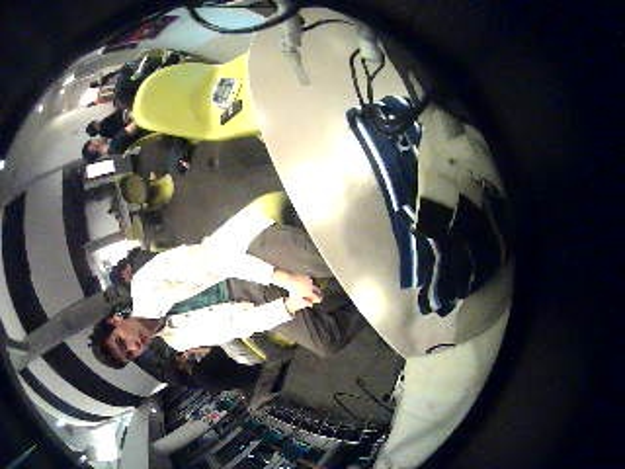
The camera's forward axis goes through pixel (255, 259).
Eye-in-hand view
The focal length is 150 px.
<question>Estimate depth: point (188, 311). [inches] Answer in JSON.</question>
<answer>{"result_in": 22.4}</answer>
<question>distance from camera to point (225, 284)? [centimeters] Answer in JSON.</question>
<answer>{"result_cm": 60.6}</answer>
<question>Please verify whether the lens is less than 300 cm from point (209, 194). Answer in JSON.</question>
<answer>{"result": true}</answer>
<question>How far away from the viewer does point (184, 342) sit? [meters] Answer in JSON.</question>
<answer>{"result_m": 0.570}</answer>
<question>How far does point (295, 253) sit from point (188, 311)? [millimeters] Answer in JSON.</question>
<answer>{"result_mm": 492}</answer>
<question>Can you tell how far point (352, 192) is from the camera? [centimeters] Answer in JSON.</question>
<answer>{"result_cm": 13.5}</answer>
